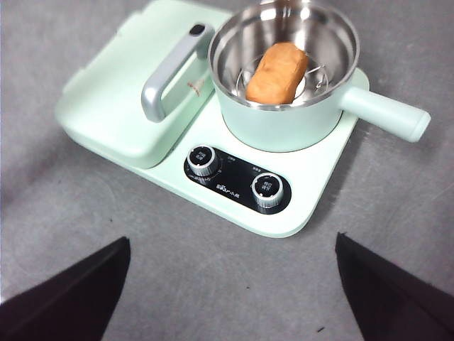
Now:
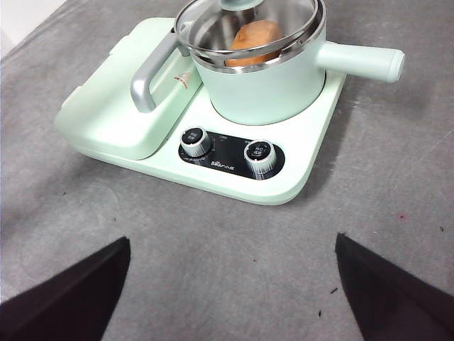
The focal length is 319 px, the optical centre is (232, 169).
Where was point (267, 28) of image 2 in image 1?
[294, 59]
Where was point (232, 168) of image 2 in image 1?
[237, 195]
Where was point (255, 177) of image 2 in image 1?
[259, 210]
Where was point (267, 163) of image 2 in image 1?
[273, 199]
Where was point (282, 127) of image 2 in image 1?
[293, 159]
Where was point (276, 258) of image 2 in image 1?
[268, 288]
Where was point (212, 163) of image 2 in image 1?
[217, 186]
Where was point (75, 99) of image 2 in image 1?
[78, 87]
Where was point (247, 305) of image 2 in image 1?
[235, 331]
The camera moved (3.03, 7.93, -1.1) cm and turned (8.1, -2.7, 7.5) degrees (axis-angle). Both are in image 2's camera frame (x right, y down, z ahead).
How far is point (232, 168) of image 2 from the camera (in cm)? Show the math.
In image 1: (237, 195)
Lens distortion: small
Corrected for the turn = (237, 195) rotated by (-8.1, 2.7, -7.5) degrees = (259, 239)
Parallax in y = 239 - 168 = 71 px
Pixels from centre = 239 - 169 = 70 px
Depth = (focal length · move down - pixels from centre · move ahead) / parallax = (319 · 7.93 - 70 · (-1.1)) / 71 = (2529.67 - (-77)) / 71 = 2606.67 / 71 = 36.7 cm
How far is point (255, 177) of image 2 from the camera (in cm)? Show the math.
In image 1: (259, 210)
Lens distortion: small
Corrected for the turn = (259, 210) rotated by (-8.1, 2.7, -7.5) degrees = (283, 252)
Parallax in y = 252 - 177 = 75 px
Pixels from centre = 252 - 169 = 83 px
Depth = (focal length · move down - pixels from centre · move ahead) / parallax = (319 · 7.93 - 83 · (-1.1)) / 75 = (2529.67 - (-91.3)) / 75 = 2620.97 / 75 = 34.9 cm
